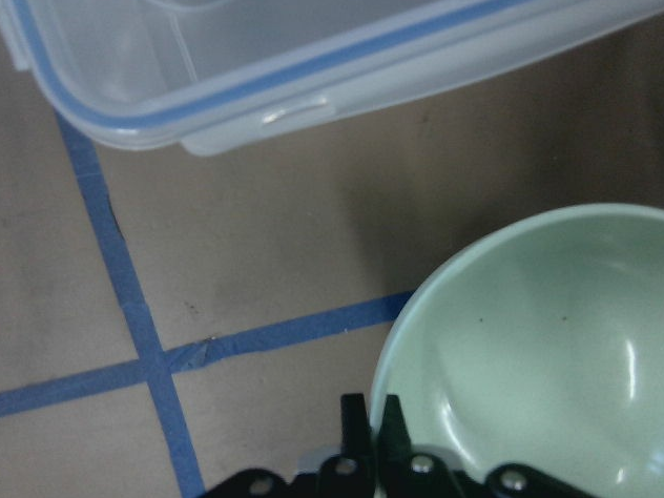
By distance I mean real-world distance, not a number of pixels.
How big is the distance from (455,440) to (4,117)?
20.7 cm

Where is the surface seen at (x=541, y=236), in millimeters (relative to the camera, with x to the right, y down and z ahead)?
(69, -4, 161)

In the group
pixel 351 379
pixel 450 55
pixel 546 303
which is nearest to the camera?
pixel 450 55

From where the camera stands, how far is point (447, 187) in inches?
7.19

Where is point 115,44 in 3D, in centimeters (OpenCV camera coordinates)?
(-6.6, -6.2, 14.9)

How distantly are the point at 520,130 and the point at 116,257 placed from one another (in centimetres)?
15.9

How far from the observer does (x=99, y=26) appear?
0.462 feet

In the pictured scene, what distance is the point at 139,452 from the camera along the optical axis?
19.9cm

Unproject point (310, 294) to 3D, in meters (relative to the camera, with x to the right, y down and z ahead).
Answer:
(-0.008, 0.018, 0.189)

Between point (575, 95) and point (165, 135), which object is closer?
point (165, 135)

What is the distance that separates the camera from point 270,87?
0.103 meters

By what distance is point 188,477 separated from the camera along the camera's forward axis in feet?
0.660

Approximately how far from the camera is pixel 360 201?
0.183 metres

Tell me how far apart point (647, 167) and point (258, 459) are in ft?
0.621

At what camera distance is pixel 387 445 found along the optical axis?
12.7 centimetres

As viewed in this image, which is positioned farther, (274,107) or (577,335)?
(577,335)

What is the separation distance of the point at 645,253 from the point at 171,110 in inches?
5.83

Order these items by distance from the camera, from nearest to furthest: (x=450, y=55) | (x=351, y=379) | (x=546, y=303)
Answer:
(x=450, y=55) < (x=546, y=303) < (x=351, y=379)

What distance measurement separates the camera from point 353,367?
0.194m

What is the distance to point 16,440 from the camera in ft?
0.649

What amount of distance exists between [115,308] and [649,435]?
0.666 ft

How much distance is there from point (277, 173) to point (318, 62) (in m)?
0.082

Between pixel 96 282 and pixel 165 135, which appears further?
pixel 96 282
